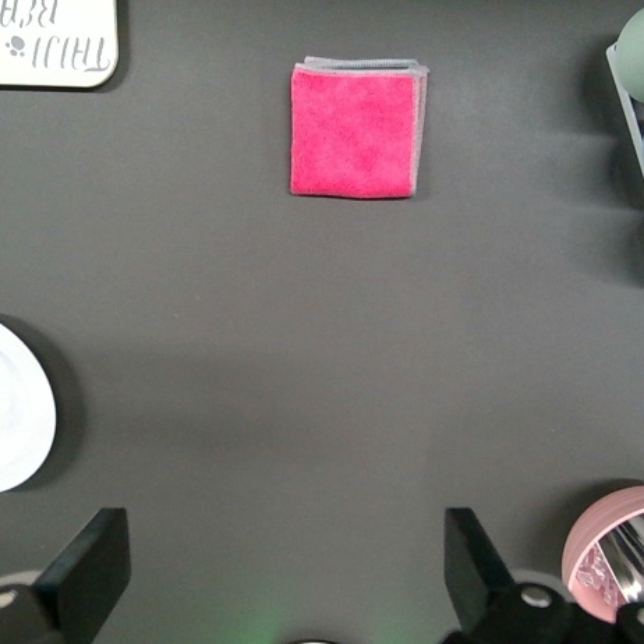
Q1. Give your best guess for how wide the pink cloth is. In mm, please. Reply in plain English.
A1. roughly 119 mm

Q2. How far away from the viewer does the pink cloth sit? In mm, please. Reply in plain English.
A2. Roughly 497 mm from the viewpoint.

